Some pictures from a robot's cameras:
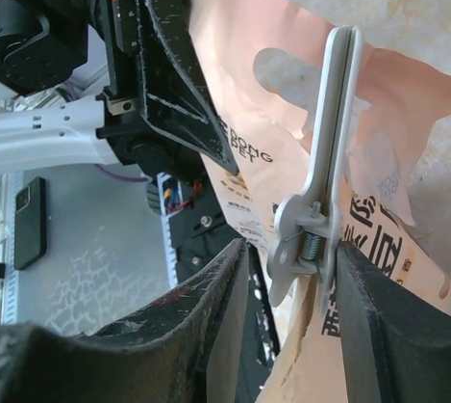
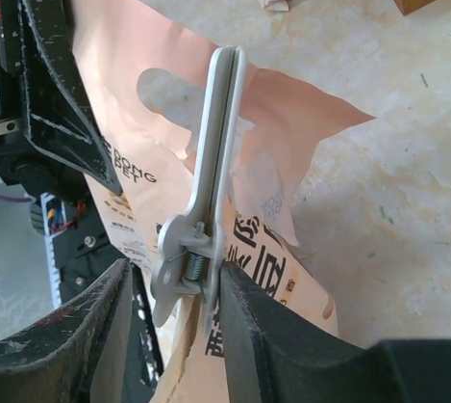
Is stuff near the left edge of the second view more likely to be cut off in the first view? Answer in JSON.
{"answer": "no"}
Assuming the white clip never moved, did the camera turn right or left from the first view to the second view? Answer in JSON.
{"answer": "right"}
